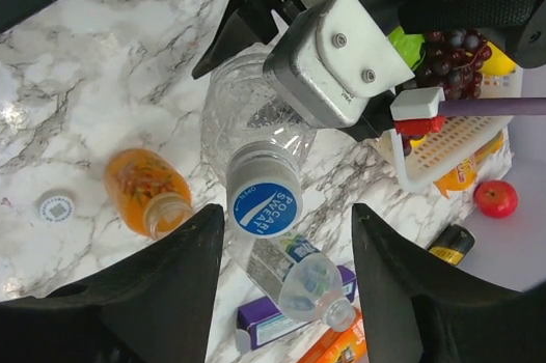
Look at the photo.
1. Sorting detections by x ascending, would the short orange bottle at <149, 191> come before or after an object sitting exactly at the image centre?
before
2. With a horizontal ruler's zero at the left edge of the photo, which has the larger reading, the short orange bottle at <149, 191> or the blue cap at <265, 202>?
the blue cap
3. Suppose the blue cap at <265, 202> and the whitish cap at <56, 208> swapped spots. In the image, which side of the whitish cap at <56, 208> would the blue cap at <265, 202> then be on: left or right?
left
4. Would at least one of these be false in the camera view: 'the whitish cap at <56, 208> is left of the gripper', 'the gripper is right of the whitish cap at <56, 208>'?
no
